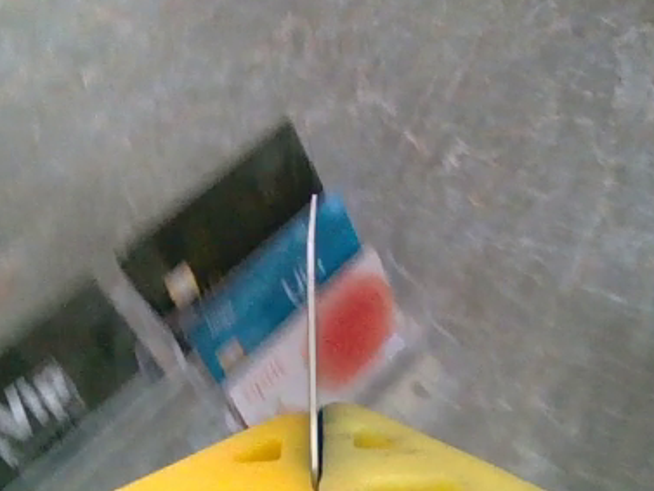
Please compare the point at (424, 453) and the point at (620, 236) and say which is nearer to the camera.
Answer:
The point at (424, 453)
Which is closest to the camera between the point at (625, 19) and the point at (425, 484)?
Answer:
The point at (425, 484)
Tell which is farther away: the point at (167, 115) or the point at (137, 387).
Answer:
The point at (167, 115)
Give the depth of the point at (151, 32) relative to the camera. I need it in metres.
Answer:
Approx. 0.467 m
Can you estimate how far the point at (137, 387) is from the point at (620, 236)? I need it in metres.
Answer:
Approx. 0.275 m
